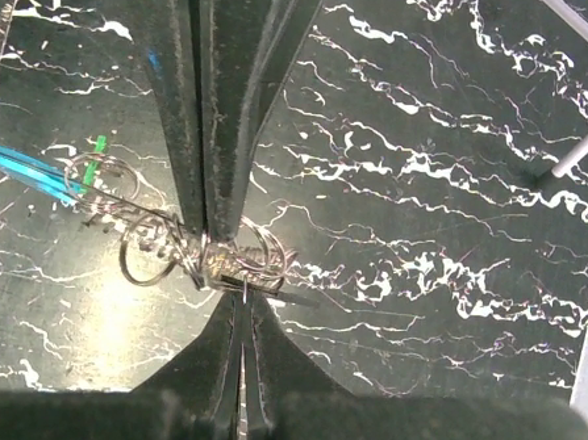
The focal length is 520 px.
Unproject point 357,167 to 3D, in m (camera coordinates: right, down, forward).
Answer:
(0.060, -0.051, 0.510)

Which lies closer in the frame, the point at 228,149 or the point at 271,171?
the point at 228,149

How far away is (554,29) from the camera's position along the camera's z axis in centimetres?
62.0

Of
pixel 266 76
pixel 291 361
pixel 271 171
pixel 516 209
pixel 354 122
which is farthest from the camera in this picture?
pixel 516 209

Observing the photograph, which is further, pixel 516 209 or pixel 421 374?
pixel 516 209

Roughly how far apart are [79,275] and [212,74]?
1.120ft

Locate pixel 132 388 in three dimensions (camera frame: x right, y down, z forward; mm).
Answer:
(-136, 142, 421)

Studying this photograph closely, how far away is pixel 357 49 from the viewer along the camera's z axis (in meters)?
0.51

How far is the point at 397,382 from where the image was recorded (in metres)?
0.54

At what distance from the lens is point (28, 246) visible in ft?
1.25

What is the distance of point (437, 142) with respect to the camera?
0.55 metres

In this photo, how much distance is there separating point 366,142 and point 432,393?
0.917 ft

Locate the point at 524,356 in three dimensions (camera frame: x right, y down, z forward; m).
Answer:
(0.270, 0.162, 0.624)

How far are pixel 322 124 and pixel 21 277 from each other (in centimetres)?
29.5

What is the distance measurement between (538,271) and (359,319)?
24.9 cm

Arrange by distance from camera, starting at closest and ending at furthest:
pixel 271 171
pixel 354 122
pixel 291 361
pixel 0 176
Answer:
pixel 291 361 → pixel 0 176 → pixel 271 171 → pixel 354 122

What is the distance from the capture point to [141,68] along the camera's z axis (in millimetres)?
415

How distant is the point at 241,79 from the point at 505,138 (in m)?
0.55

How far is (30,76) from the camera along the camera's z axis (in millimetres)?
379

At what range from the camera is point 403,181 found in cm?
53.6

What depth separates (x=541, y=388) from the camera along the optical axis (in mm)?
639

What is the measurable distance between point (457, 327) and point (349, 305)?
143mm

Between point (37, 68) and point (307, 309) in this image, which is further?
point (307, 309)
